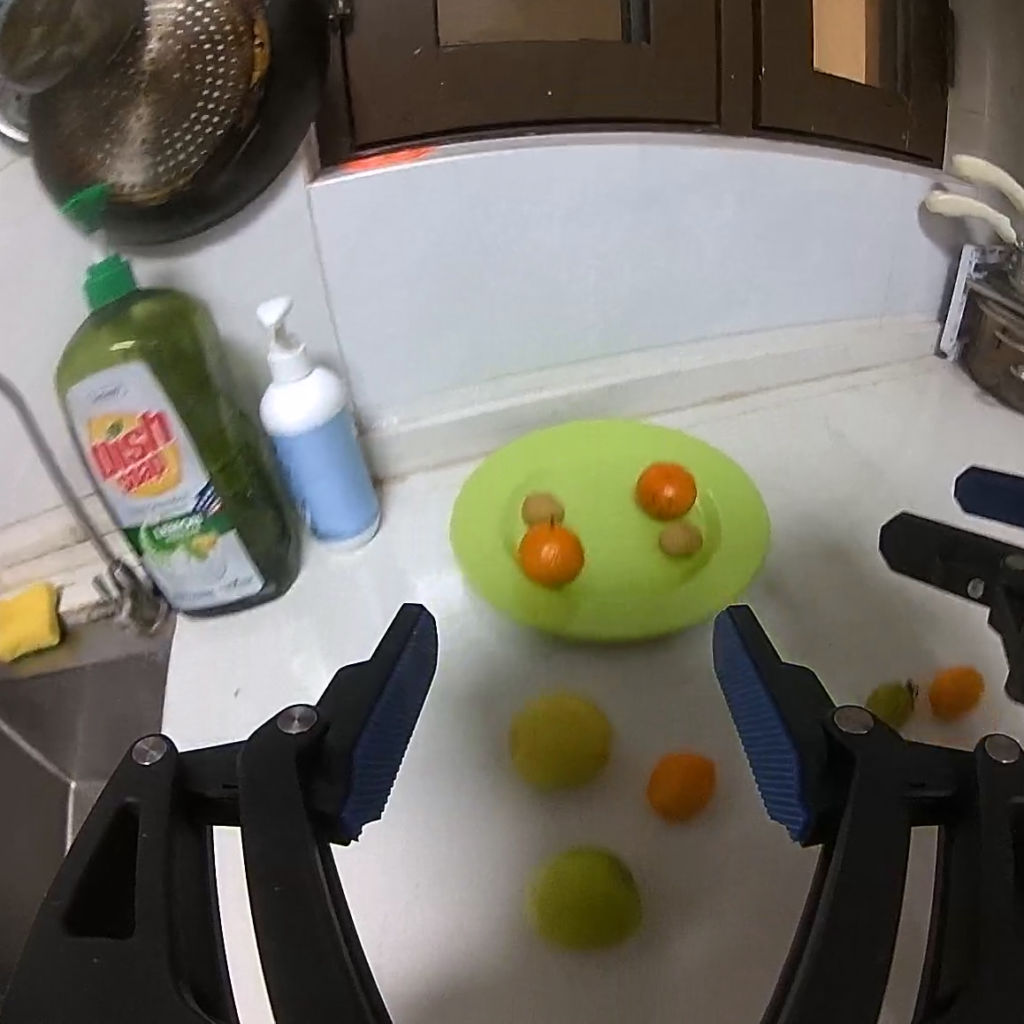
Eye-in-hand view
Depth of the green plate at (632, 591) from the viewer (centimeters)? 33.8 centimeters.
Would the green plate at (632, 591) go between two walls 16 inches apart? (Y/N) Y.
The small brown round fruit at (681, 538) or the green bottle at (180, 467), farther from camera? The small brown round fruit.
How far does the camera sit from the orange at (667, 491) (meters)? 0.367 meters.
